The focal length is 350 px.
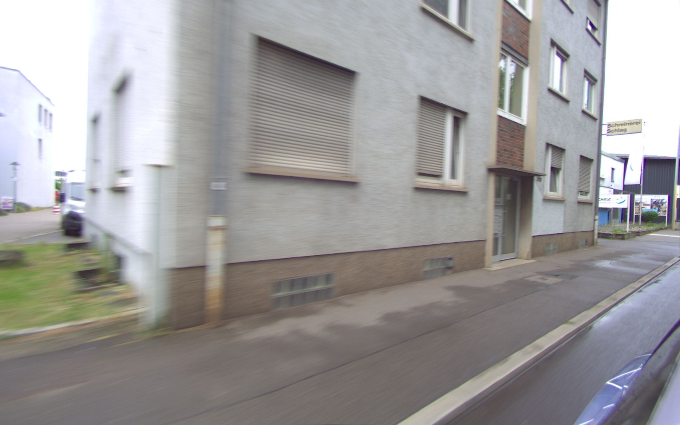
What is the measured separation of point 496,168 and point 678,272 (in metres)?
5.25

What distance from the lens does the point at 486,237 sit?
8026mm

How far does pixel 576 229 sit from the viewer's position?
40.0ft

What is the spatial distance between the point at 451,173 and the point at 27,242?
1200 cm

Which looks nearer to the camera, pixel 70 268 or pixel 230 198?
pixel 230 198

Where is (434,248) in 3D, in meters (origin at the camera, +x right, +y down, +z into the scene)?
(1.91, 0.73, 6.77)

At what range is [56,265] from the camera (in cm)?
700

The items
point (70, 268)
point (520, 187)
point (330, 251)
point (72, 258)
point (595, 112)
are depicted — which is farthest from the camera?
point (595, 112)

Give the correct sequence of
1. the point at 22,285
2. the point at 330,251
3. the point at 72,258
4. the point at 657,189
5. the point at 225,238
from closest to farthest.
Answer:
the point at 225,238, the point at 330,251, the point at 22,285, the point at 72,258, the point at 657,189

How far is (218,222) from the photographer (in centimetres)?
388

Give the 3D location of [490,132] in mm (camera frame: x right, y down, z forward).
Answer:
(3498, -1654, 7942)

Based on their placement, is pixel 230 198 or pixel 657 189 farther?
pixel 657 189

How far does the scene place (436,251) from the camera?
6776 mm

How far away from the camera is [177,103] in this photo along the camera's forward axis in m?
3.66

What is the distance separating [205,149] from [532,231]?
889 cm

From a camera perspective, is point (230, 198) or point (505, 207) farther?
point (505, 207)

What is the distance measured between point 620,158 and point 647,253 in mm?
20749

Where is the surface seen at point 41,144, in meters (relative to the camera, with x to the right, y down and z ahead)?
(-29.35, -6.13, 35.13)

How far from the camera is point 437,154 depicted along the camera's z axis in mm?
6823

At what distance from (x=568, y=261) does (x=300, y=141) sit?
8134 millimetres

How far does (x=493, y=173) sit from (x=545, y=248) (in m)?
3.94

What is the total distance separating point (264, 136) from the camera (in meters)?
4.42

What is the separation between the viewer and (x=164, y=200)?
372 centimetres
